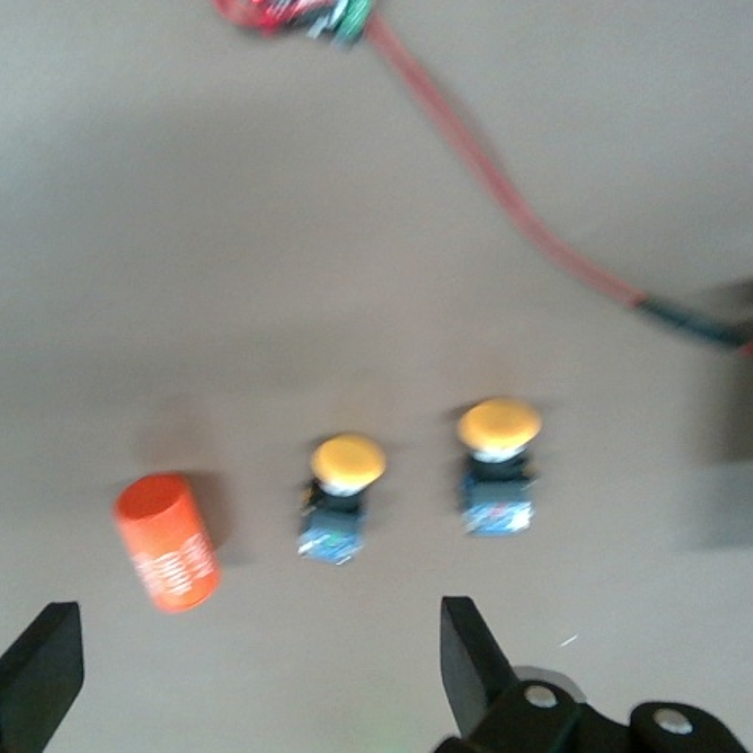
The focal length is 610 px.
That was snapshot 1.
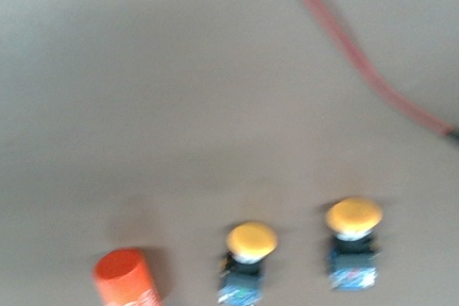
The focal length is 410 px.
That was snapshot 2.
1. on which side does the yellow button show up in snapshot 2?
right
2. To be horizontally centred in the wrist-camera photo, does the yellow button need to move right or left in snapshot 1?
left
